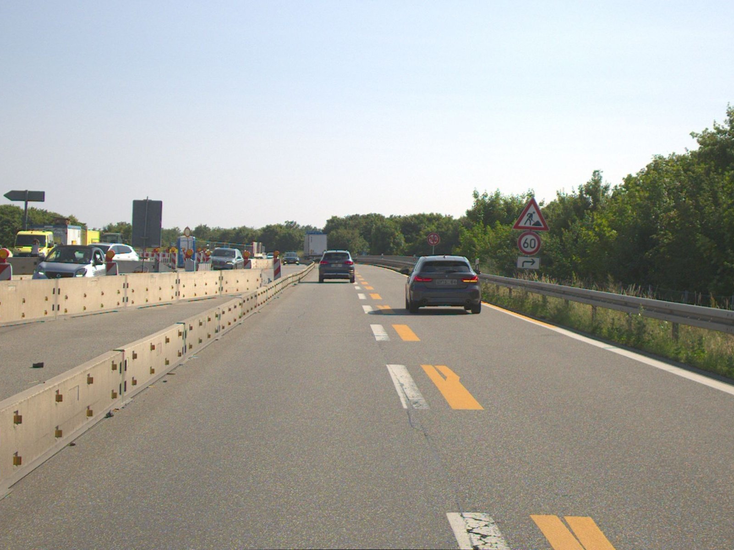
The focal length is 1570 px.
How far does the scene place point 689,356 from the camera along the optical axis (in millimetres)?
22393

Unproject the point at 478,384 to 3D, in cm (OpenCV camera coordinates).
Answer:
(125, 122, 1768)

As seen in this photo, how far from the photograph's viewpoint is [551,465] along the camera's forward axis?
11076 millimetres

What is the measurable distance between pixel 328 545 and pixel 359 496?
1.59 metres

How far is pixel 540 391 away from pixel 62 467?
7417mm

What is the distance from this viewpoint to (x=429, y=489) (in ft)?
32.5

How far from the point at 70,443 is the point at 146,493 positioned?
2039 millimetres

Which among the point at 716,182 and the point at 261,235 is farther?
the point at 261,235

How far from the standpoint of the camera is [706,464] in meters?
11.3

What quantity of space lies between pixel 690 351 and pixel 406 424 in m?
10.2

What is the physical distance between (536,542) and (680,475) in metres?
2.90

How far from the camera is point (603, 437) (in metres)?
12.7

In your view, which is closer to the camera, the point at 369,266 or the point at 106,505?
the point at 106,505

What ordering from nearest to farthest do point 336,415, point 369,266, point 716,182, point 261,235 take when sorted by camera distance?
point 336,415 → point 716,182 → point 261,235 → point 369,266

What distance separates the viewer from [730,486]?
1026 centimetres

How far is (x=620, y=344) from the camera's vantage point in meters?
25.4

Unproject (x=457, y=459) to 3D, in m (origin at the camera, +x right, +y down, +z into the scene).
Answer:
(0.65, 1.32, 11.32)

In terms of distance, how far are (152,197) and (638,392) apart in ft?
169

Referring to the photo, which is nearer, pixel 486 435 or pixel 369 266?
pixel 486 435

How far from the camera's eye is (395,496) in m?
9.56

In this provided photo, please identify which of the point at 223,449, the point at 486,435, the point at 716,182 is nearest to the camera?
the point at 223,449

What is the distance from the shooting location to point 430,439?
1252cm

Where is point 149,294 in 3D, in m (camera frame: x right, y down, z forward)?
(-5.52, 0.51, 39.90)
